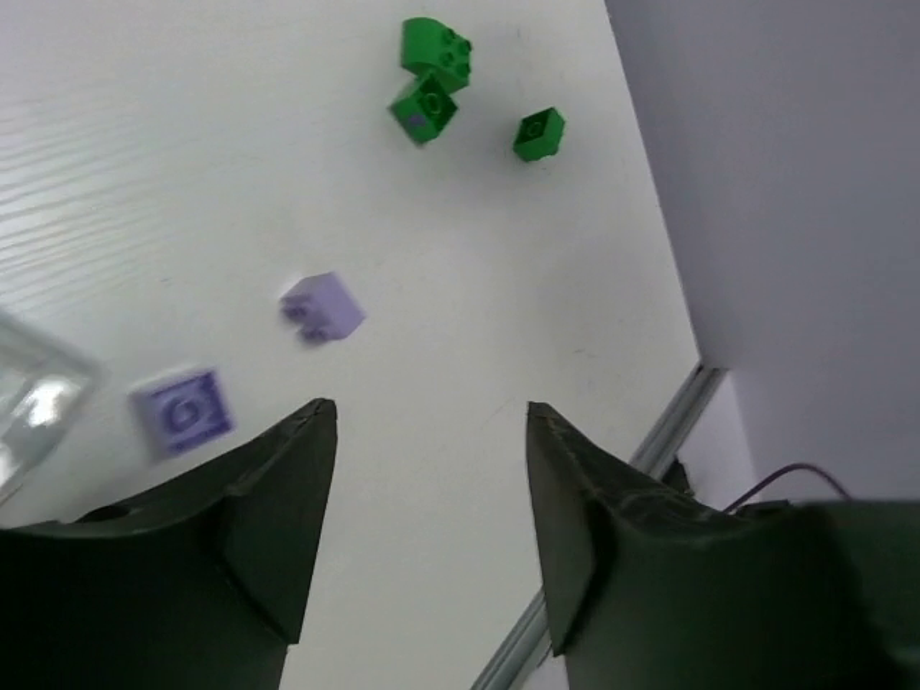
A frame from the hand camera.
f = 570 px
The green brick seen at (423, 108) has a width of 3.8 cm.
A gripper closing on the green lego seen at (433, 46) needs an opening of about 3.4 cm.
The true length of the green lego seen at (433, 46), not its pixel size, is 5.1 cm.
